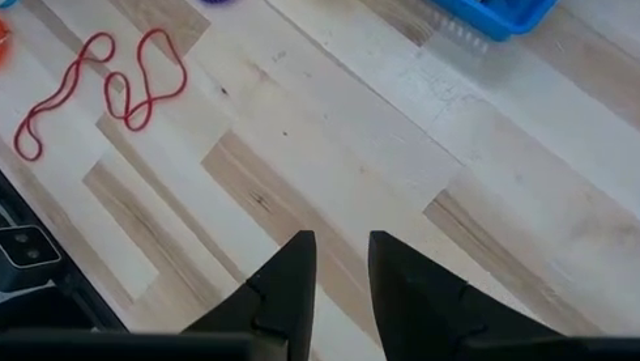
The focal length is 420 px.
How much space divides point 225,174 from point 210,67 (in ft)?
0.294

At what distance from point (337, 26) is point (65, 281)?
31.3 centimetres

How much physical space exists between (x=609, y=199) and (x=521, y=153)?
0.194ft

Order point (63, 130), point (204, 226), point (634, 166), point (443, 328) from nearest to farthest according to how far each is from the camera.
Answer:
point (443, 328)
point (634, 166)
point (204, 226)
point (63, 130)

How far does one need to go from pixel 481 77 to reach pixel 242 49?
18.3 centimetres

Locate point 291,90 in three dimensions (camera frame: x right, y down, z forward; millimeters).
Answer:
(-22, -69, 328)

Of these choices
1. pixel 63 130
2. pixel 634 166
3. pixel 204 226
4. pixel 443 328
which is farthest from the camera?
pixel 63 130

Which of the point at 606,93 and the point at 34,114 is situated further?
the point at 34,114

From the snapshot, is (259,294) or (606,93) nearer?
(259,294)

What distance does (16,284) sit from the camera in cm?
31.5

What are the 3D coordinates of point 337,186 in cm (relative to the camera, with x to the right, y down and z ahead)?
(1.3, 0.4, 31.6)

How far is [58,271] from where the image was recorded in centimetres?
35.1

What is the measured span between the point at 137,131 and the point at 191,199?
7.8 cm

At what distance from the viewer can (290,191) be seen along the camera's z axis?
0.323 metres

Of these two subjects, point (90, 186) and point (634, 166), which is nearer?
point (634, 166)

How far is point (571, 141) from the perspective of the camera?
0.285m

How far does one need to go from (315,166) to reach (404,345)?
24.5cm

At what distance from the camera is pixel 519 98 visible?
0.963ft

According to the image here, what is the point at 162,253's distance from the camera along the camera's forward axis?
343mm

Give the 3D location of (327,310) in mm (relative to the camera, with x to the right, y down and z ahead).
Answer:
(5, 95, 311)

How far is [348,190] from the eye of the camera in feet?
1.030

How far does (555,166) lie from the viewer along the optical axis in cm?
28.6

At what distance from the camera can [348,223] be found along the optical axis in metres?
0.312
